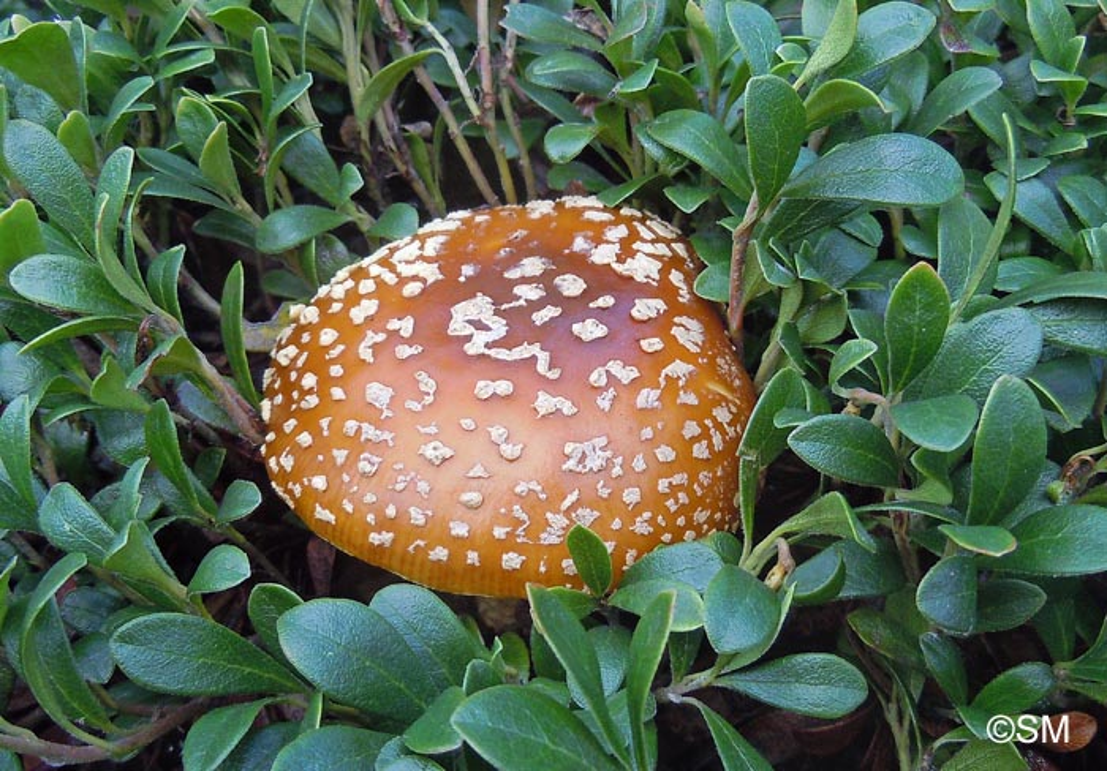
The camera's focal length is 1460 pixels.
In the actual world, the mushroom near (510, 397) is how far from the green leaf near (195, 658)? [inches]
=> 2.4
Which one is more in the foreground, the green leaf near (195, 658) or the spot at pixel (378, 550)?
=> green leaf near (195, 658)
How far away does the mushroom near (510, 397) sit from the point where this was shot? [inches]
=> 8.8
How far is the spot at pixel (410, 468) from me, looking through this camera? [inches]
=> 8.7
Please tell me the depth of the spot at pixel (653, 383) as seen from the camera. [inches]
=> 8.9
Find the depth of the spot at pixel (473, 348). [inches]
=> 9.0
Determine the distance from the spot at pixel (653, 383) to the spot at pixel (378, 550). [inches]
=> 1.9
